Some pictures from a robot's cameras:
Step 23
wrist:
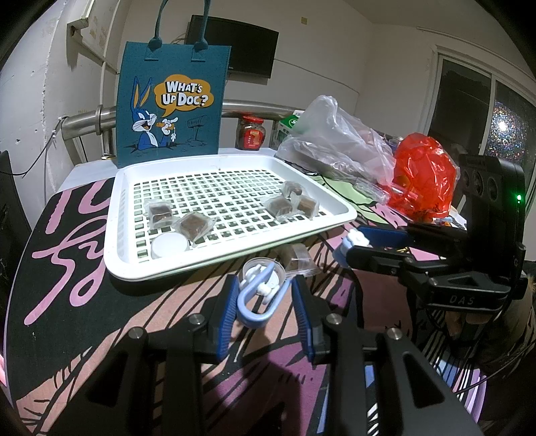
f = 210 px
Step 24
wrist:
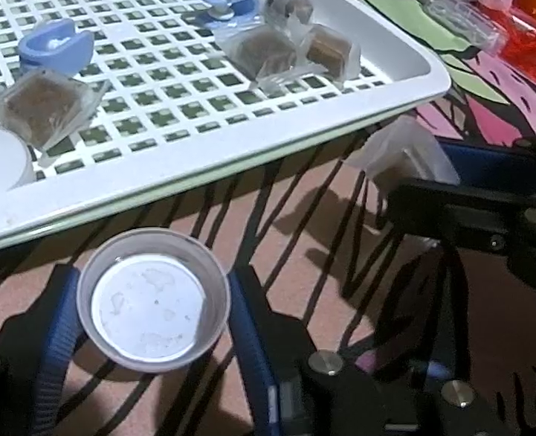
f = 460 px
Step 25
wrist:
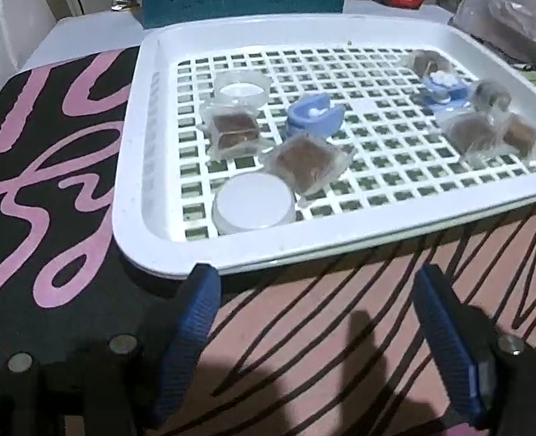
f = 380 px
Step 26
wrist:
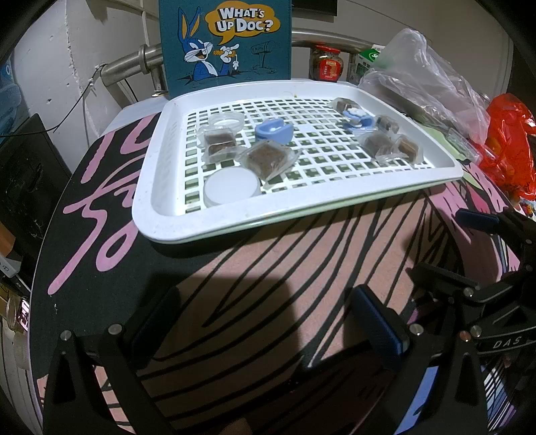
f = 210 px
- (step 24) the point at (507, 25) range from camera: 0.375 m.
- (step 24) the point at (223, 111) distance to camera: 0.196 m.
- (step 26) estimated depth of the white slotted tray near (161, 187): 0.125 m.
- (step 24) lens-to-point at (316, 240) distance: 0.179 m.
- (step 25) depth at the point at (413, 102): 0.253 m.
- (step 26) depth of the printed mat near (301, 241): 0.129 m.
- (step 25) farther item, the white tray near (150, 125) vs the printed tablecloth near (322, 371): The white tray.
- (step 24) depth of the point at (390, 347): 0.159 m.
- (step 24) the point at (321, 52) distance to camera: 0.230 m.
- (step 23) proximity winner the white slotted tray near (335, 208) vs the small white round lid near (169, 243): The small white round lid.
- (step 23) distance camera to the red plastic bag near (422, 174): 0.348 m.
